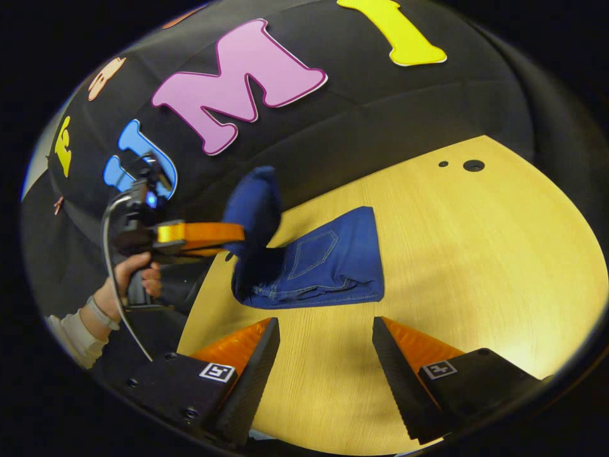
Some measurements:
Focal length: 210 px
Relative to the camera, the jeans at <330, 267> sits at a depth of 13.8 in.
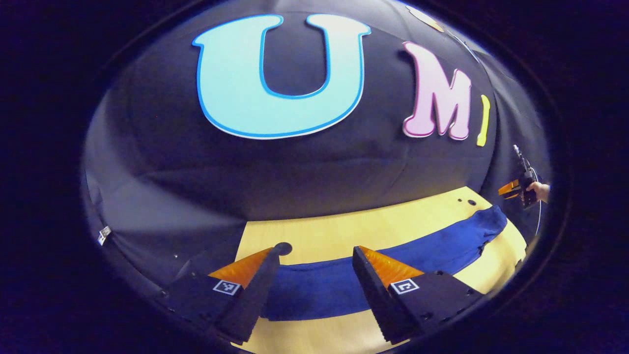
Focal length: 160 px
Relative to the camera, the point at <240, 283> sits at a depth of 2.8 in.
